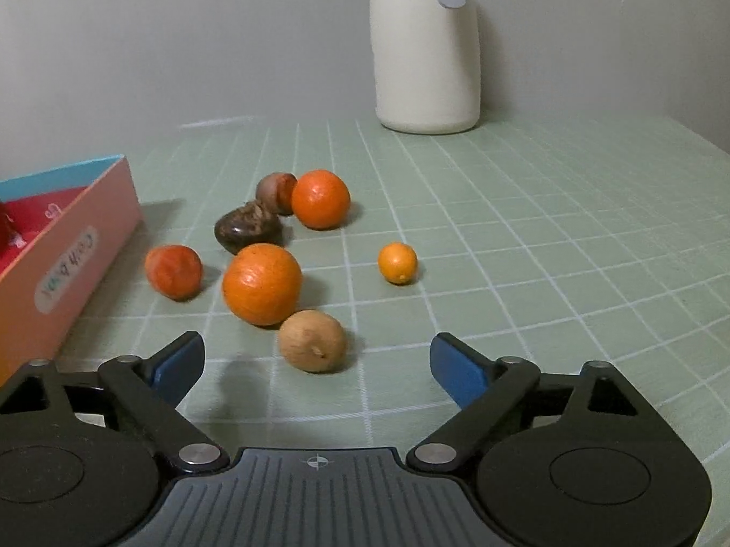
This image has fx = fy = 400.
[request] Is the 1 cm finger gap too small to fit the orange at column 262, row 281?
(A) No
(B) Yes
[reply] B
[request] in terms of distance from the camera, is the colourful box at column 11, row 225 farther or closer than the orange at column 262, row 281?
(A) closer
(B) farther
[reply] B
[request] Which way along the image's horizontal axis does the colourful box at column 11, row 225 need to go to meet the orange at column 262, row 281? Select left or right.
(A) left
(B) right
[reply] B
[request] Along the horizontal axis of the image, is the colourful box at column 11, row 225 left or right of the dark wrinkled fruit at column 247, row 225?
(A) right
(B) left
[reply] B
